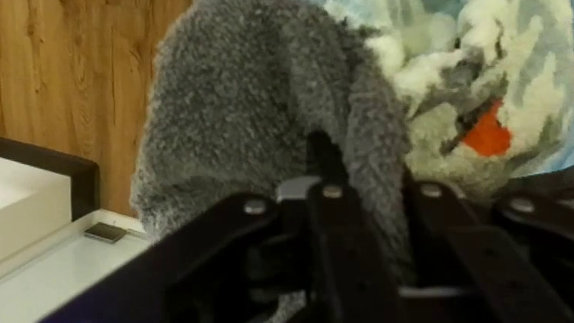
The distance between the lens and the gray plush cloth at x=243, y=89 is 15.4 cm.
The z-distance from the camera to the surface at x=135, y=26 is 140.8 cm.
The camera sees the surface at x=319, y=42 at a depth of 15.2 cm.
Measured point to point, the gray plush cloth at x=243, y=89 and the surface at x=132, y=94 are 139.7 cm apart.
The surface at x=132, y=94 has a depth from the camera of 147.9 cm.
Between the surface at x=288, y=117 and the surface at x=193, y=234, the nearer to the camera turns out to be the surface at x=193, y=234.
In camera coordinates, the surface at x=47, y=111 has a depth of 161.3 cm.
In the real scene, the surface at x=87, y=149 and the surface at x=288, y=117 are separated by 155.8 cm, point to point.
